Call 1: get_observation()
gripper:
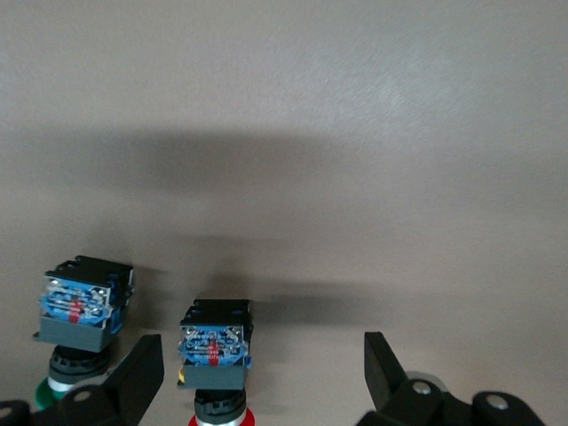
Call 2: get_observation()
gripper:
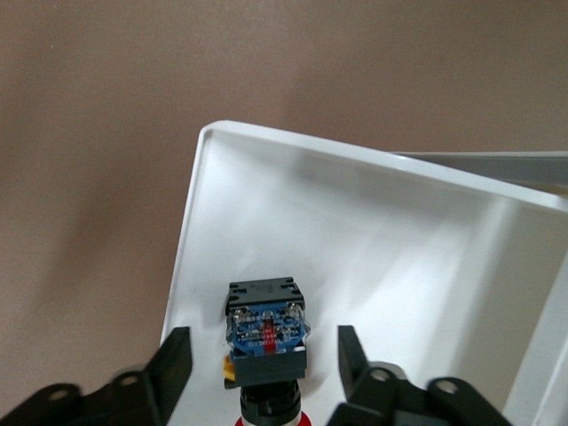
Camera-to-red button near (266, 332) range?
Close to 14.3 cm.
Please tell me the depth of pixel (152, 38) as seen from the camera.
Its depth is about 27.3 cm.
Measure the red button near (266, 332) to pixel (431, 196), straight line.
Approximately 10.1 cm.
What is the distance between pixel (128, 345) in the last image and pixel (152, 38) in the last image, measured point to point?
I'd say 26.9 cm.
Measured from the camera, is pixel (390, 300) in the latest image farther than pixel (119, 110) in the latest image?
No.
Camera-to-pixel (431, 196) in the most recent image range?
The depth is 16.8 cm.
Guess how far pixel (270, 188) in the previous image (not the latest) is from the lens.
18.2 cm, roughly.
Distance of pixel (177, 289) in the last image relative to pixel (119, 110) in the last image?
Around 19.2 cm.
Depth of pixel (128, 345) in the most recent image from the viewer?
31.6 cm from the camera.
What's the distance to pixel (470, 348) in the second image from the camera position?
The depth is 17.5 cm.
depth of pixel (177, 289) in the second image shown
Looks like 15.8 cm.
